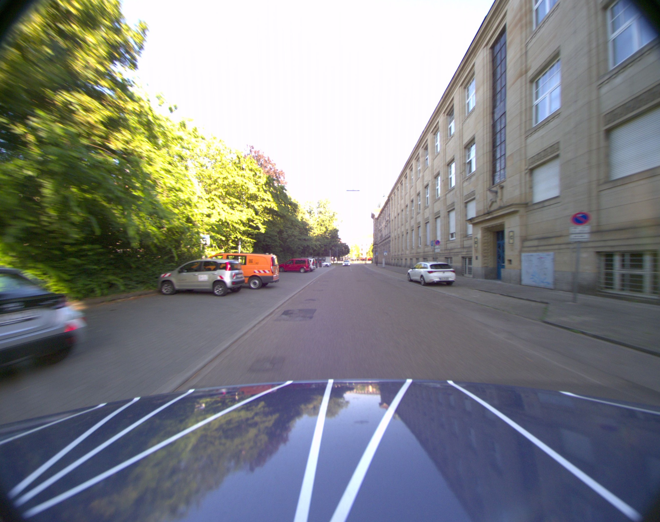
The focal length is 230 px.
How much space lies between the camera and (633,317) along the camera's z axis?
5.91 metres

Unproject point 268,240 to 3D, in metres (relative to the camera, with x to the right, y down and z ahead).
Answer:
(-7.53, -2.79, 27.72)

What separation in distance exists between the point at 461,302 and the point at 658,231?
5.35 meters

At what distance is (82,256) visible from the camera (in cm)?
773

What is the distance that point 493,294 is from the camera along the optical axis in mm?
10452

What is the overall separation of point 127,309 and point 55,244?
2.77 meters

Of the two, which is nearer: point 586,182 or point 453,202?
point 586,182

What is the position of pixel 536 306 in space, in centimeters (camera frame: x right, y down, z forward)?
(694, 146, 784)

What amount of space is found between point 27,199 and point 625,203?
54.4 ft

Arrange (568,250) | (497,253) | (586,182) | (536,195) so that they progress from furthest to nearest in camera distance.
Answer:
(497,253)
(536,195)
(568,250)
(586,182)

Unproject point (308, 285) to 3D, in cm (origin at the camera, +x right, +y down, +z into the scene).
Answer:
(-157, 149, 1613)

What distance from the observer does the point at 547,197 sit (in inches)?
413

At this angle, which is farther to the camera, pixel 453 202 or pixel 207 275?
pixel 453 202

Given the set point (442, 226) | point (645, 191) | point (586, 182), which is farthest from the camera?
point (442, 226)

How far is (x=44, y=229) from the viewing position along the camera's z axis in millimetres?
6179

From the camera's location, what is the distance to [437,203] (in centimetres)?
2371

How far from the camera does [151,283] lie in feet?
35.8

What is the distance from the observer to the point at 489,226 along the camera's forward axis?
14.3 metres

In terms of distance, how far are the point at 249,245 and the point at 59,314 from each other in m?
20.1

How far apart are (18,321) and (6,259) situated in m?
5.08

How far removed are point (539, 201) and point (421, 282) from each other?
6.79m

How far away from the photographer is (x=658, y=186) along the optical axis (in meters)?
6.55

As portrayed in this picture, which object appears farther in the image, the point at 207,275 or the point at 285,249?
the point at 285,249
